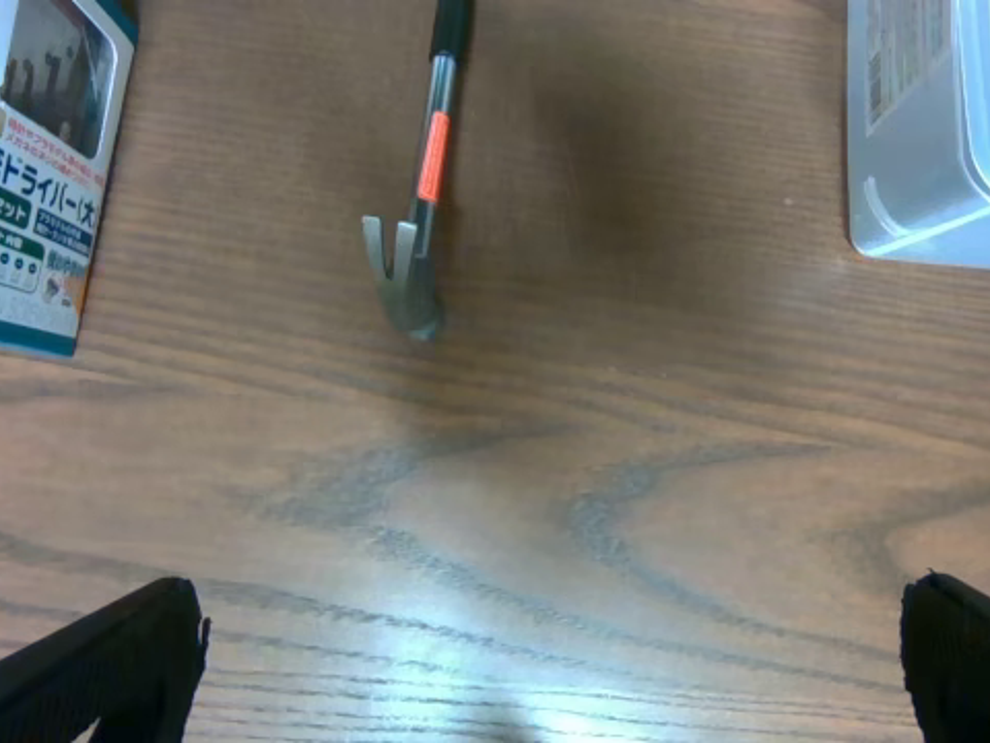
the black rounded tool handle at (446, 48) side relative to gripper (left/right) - left
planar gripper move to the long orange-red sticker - 0.048 m left / 0.039 m up
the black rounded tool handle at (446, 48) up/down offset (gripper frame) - 0.071 m up
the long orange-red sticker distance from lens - 0.238 m
